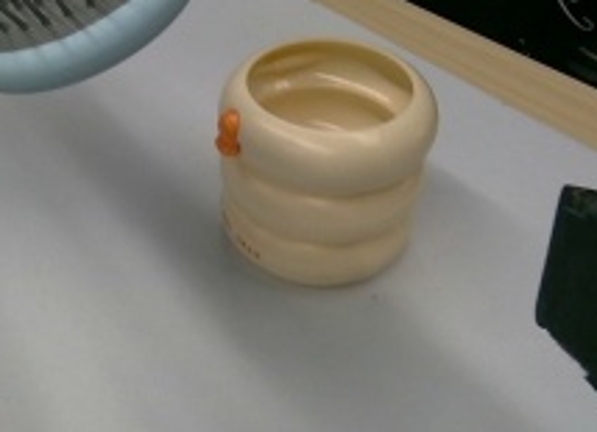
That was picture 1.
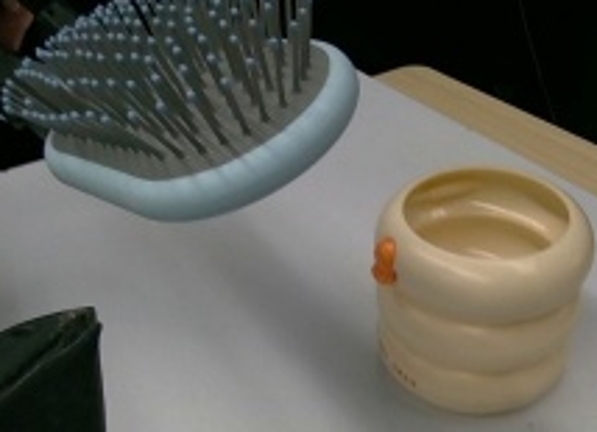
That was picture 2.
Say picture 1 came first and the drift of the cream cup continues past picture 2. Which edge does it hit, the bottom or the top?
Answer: the bottom
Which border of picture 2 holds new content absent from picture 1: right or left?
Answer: left
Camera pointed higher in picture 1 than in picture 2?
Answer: no
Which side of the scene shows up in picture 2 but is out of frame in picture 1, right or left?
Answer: left
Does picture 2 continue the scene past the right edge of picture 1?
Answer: no
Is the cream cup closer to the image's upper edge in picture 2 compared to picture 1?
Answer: no
